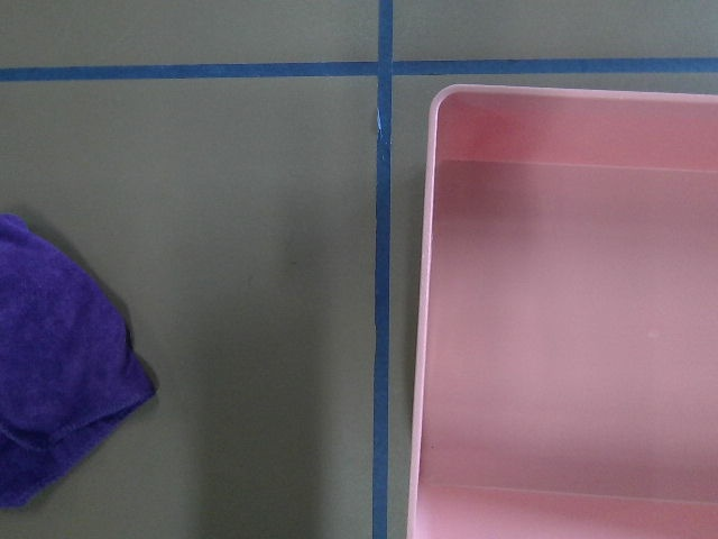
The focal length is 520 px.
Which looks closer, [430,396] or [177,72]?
[430,396]

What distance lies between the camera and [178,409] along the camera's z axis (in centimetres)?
36.5

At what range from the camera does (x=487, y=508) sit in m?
0.331

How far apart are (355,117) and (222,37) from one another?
0.114m

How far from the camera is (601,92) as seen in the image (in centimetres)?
25.6

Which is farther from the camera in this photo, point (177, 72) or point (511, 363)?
point (177, 72)

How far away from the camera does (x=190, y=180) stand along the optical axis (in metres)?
0.373

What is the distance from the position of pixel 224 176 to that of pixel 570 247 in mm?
245

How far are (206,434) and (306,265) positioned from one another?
0.137 meters

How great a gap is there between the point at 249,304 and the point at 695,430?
1.018 ft

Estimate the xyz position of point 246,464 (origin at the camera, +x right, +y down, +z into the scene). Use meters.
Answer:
(-0.079, 0.136, 0.360)

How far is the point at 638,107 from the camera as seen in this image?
10.39 inches

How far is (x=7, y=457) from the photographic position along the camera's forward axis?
363 millimetres

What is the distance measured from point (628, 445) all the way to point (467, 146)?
0.224 meters

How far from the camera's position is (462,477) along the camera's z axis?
0.348 meters

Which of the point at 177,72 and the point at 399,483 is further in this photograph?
the point at 177,72

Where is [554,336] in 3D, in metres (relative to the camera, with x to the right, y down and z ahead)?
(0.131, 0.046, 0.349)

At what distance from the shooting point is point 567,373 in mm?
347

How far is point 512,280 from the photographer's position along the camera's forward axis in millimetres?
353

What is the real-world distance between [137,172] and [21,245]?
0.090 m

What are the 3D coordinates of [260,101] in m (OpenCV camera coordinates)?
(-0.072, -0.119, 0.373)
